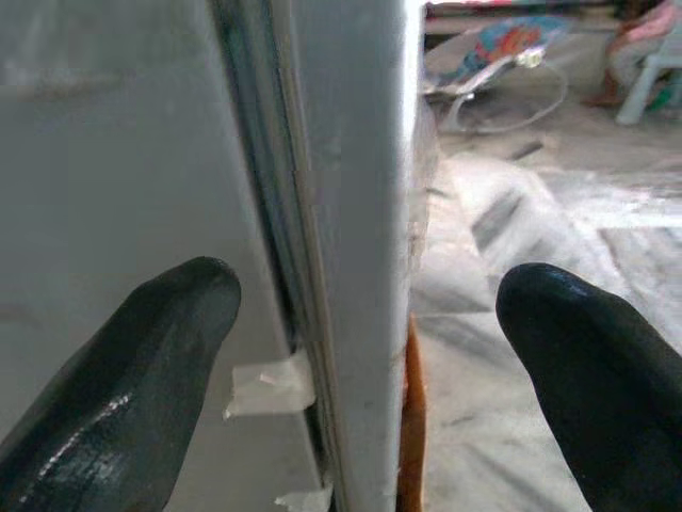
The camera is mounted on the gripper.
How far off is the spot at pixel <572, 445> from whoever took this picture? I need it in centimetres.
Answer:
From where the picture was taken, the spot at pixel <572, 445> is about 7.6 centimetres away.
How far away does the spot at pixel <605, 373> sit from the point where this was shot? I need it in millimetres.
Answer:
Measured from the camera, the spot at pixel <605, 373> is 65 millimetres away.
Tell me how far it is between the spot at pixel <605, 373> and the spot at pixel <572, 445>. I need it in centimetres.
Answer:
Measured in 3D, the distance from the spot at pixel <605, 373> to the spot at pixel <572, 445> is 1.9 centimetres.
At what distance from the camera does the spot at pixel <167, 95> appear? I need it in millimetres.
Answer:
The depth of the spot at pixel <167, 95> is 93 millimetres.
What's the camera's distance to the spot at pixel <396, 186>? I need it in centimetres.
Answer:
The spot at pixel <396, 186> is at a depth of 10.5 centimetres.
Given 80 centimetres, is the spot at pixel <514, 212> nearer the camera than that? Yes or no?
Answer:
No.
